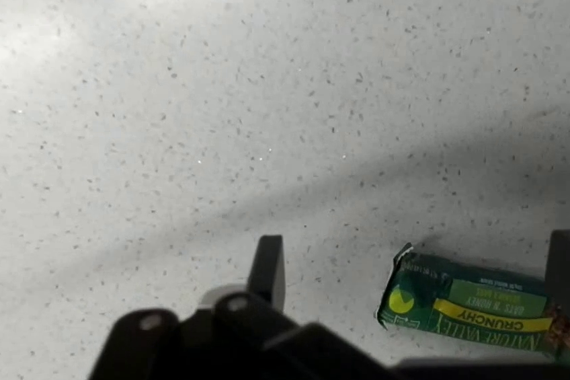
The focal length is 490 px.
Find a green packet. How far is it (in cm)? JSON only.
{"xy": [472, 303], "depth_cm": 26.5}
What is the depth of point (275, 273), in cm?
13.2
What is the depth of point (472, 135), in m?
0.267
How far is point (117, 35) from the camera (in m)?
0.260
